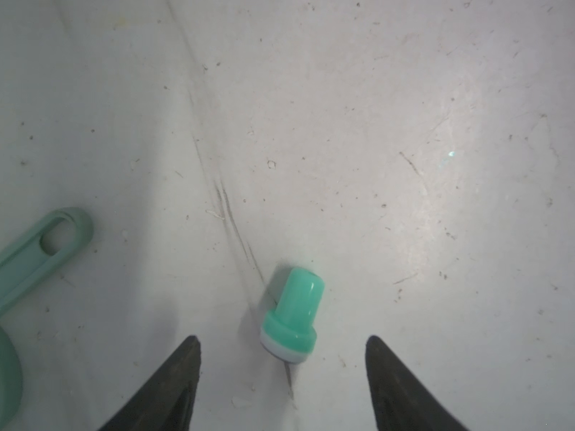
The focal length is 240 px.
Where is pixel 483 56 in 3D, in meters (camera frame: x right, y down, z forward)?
(0.091, -0.069, 0.112)

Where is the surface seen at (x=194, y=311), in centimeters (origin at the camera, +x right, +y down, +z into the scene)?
(-5.0, 4.8, 13.1)

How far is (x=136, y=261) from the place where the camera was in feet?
0.422

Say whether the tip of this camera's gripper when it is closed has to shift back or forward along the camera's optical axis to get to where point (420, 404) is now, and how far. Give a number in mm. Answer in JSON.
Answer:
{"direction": "back", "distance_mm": 32}

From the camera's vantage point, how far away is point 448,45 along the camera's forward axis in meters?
0.112

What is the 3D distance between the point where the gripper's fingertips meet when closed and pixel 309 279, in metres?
0.029

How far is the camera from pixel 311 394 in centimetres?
13.5

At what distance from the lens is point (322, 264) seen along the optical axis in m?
0.126

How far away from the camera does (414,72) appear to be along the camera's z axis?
0.113 meters

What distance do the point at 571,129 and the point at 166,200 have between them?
0.199 meters

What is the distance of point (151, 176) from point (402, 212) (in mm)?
128

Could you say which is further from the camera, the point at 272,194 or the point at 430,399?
the point at 272,194

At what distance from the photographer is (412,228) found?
122 mm

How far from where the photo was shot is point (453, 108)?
115mm

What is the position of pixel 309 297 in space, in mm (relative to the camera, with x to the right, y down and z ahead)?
(10, 34, 110)

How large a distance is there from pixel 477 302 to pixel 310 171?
0.107m

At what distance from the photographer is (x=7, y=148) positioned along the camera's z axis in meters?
0.123

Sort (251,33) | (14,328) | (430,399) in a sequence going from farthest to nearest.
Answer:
(14,328), (251,33), (430,399)

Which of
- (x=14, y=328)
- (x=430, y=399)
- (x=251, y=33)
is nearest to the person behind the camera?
(x=430, y=399)

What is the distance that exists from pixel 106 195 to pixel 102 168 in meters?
0.013

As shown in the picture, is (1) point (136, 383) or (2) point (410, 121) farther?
(1) point (136, 383)

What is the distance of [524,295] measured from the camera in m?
0.125

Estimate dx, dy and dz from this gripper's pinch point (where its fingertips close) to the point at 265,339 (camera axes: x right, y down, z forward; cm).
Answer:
(-1.0, 0.2, 1.2)

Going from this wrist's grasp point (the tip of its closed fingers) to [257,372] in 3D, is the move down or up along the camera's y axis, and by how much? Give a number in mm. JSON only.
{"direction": "down", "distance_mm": 32}

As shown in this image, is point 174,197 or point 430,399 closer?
point 430,399

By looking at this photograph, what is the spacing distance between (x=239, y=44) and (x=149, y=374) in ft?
0.557

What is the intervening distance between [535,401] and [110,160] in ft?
0.833
